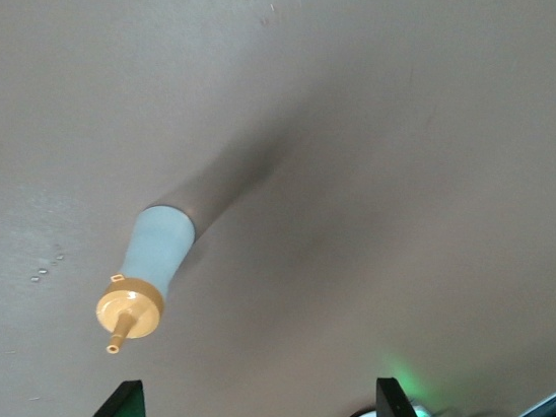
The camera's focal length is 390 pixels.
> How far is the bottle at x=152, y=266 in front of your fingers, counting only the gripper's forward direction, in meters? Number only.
0.212
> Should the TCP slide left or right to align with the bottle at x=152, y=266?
left
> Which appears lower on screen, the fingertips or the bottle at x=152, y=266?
the fingertips
